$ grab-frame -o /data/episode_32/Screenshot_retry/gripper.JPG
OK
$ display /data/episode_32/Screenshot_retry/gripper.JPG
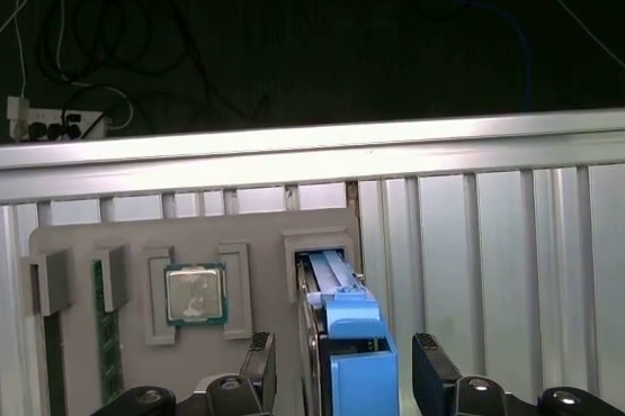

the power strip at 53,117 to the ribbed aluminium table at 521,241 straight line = 1129 millimeters
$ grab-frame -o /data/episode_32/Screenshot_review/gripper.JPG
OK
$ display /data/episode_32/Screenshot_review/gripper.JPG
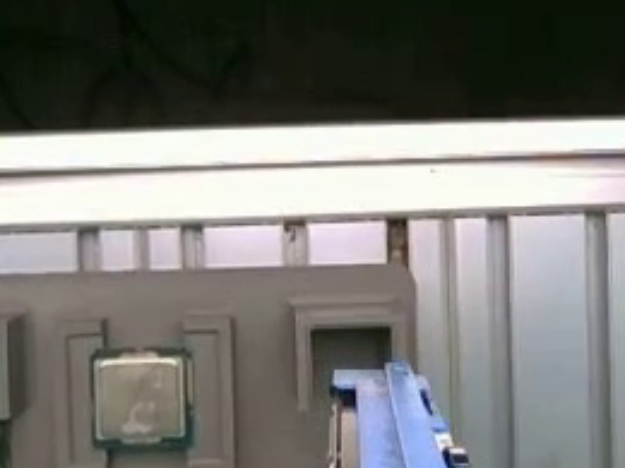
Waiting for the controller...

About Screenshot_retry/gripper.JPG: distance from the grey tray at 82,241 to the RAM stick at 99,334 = 59 millimeters
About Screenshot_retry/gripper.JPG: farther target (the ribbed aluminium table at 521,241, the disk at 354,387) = the ribbed aluminium table
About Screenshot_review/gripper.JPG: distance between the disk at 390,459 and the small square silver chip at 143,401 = 192 millimeters
